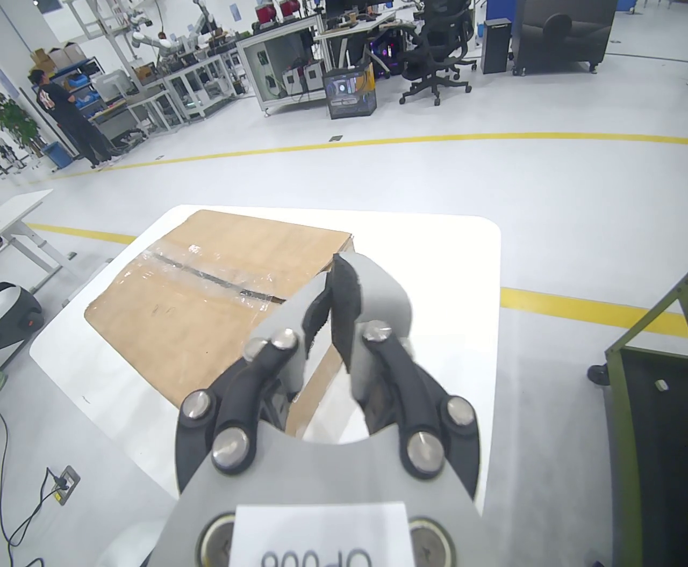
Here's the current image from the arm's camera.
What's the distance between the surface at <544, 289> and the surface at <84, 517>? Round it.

~200 cm

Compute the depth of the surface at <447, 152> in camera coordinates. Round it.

~183 cm

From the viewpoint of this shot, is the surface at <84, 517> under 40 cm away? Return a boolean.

False

